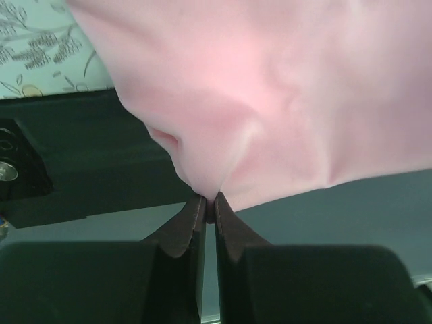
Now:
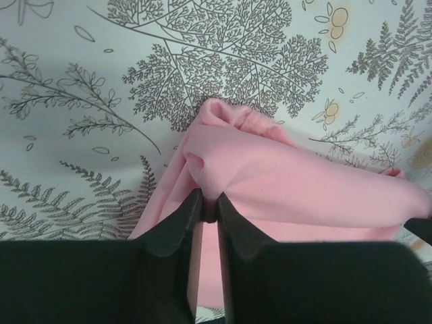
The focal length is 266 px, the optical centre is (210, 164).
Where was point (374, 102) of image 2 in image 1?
out of view
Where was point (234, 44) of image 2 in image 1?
out of view
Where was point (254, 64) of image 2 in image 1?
out of view
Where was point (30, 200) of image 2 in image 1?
out of view
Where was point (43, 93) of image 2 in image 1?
out of view
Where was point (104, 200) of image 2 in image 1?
out of view
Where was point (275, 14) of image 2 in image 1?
out of view
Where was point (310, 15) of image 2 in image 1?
out of view
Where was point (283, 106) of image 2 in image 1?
out of view
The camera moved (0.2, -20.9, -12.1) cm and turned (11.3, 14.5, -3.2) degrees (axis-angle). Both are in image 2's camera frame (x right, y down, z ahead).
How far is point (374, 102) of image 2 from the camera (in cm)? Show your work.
In image 1: out of view, so can't triangulate
Estimated depth ≈ 19.5 cm
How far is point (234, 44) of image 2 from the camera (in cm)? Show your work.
In image 1: out of view, so can't triangulate
Estimated depth ≈ 13.7 cm
